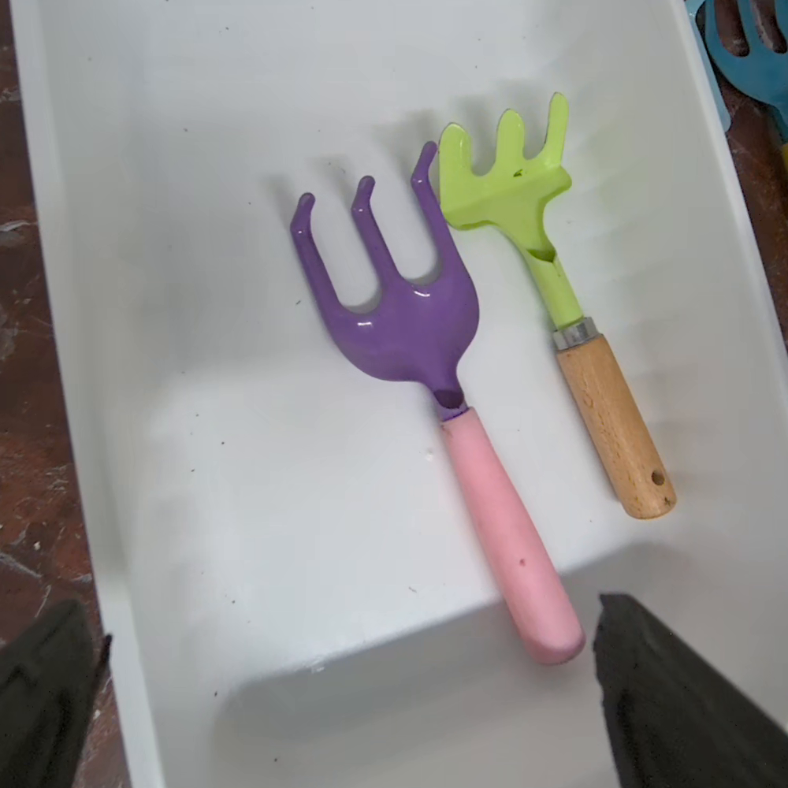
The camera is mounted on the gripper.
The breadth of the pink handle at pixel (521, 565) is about 2.3 centimetres.
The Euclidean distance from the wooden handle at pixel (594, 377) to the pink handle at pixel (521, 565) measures 8.4 centimetres.
